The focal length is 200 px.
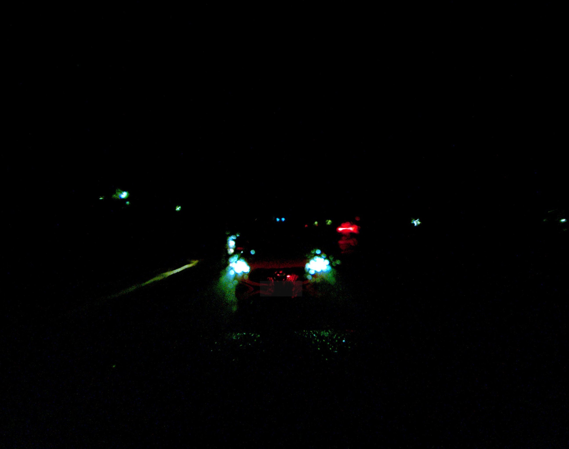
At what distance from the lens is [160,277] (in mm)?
6410

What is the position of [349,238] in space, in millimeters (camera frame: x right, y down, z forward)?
(6041, 1144, 19019)

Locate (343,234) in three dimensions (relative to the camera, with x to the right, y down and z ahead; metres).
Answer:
(5.58, 0.72, 19.30)

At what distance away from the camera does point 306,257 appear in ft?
12.8

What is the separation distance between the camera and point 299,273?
332cm

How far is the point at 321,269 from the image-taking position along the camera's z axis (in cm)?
364

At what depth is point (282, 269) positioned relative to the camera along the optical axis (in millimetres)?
3403

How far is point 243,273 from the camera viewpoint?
3439mm

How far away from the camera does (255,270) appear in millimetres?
3425

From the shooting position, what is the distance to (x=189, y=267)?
26.6ft

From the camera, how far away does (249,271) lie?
343 centimetres

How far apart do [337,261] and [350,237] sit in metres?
14.3

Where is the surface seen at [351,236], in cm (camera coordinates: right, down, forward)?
(629, 89, 1897)

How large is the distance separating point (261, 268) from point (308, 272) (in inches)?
31.8
